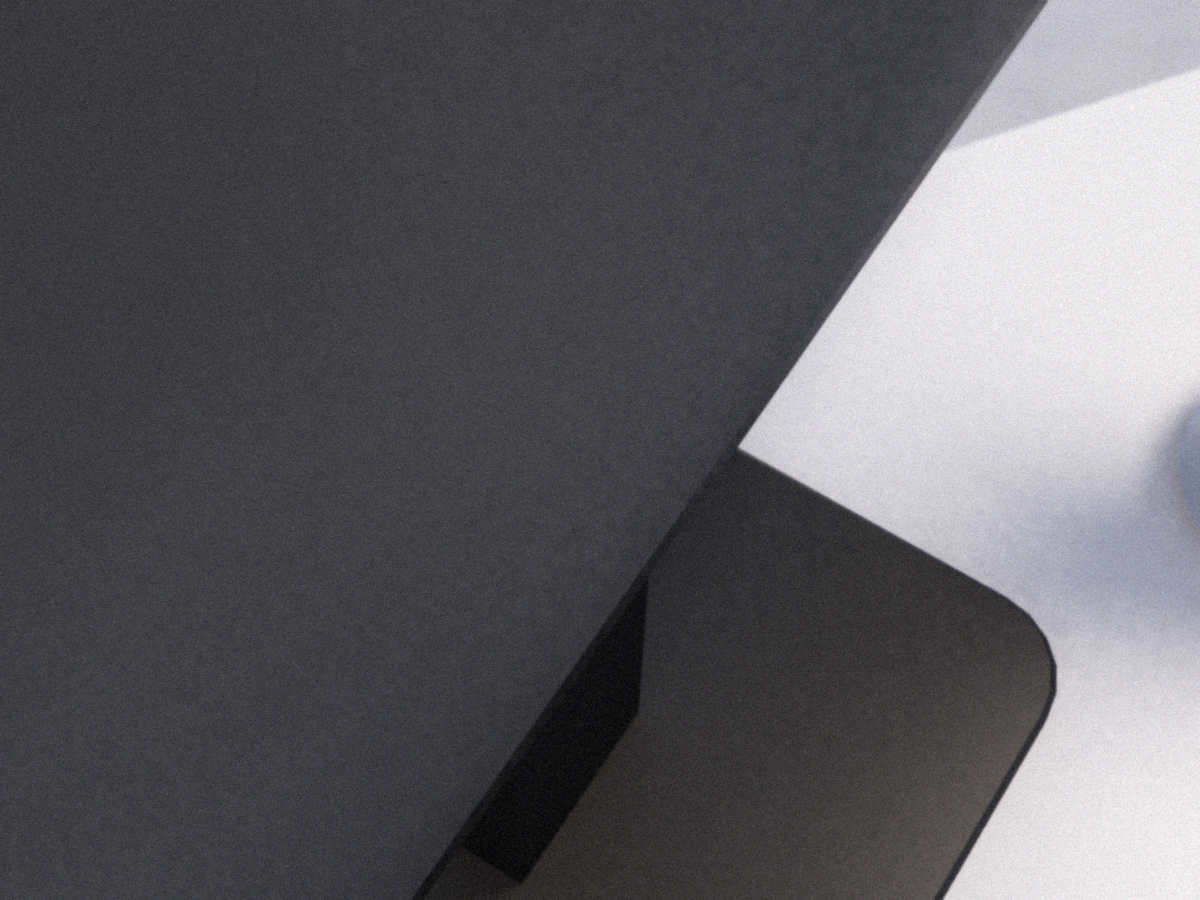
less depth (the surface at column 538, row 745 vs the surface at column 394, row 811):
The surface at column 394, row 811
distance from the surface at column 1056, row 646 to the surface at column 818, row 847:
91 mm
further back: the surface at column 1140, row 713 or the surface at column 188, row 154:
The surface at column 1140, row 713
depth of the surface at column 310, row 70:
204 mm
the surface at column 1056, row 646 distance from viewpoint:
591 mm
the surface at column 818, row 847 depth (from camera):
553 mm
